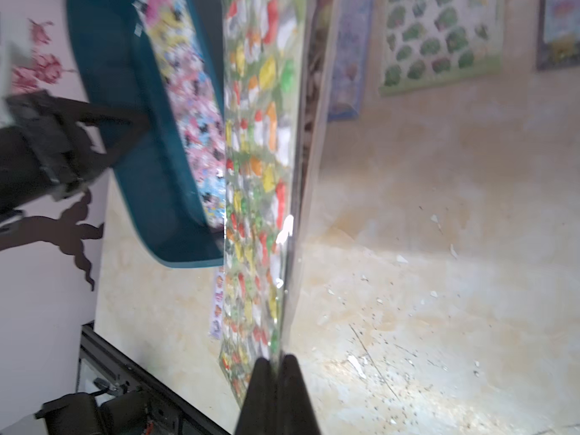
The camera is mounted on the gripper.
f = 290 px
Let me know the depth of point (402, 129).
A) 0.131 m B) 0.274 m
B) 0.274 m
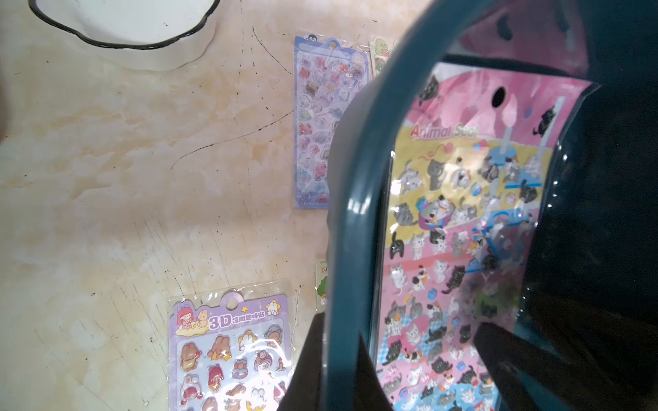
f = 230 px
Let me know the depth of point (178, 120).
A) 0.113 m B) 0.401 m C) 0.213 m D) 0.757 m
C) 0.213 m
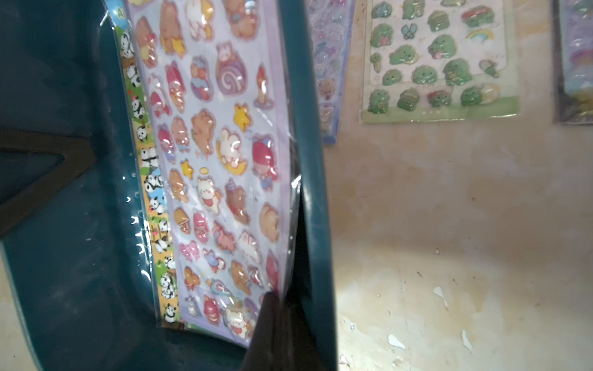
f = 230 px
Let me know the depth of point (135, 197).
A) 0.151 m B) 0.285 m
A) 0.151 m
